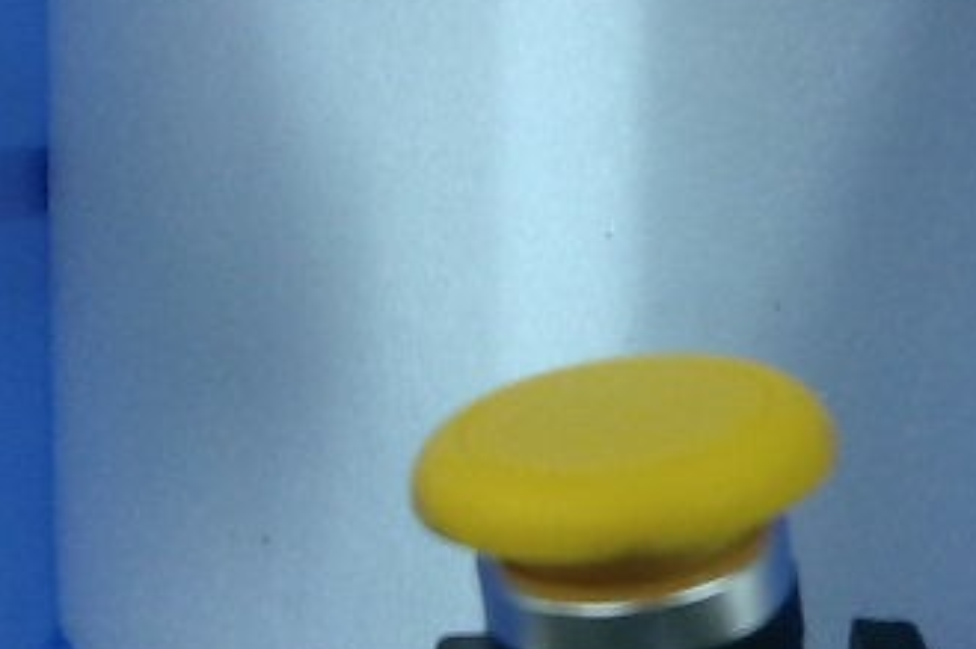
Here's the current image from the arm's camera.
length of the yellow button ... 43 millimetres
the yellow button observed depth ... 128 millimetres
